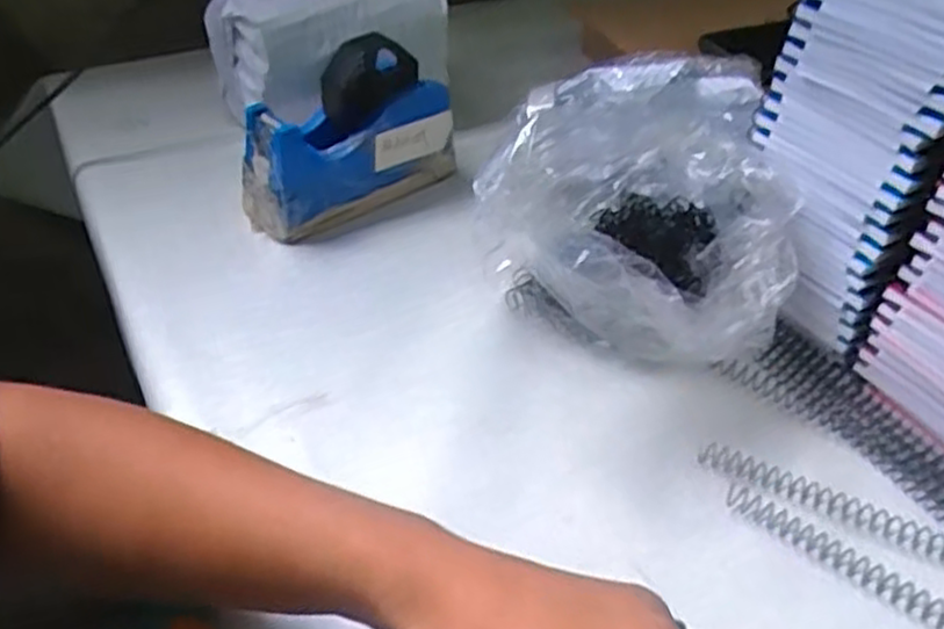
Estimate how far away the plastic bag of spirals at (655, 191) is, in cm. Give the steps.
Edges: (474, 204), (798, 204)
Real size ≈ 20.2 cm
Apparent size = 798 - 474 = 324 px
Focal length ≈ 820 px
Depth = focal length * real size / apparent size = 820 * 20.2 / 324 = 51.1 cm
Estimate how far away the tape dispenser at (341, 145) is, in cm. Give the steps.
Edges: (242, 182), (448, 89)
Real size ≈ 16.5 cm
Apparent size = sqrt((448 - 242)^2 + (182 - 89)^2) = 226 px
Depth = focal length * real size / apparent size = 820 * 16.5 / 226 = 59.9 cm
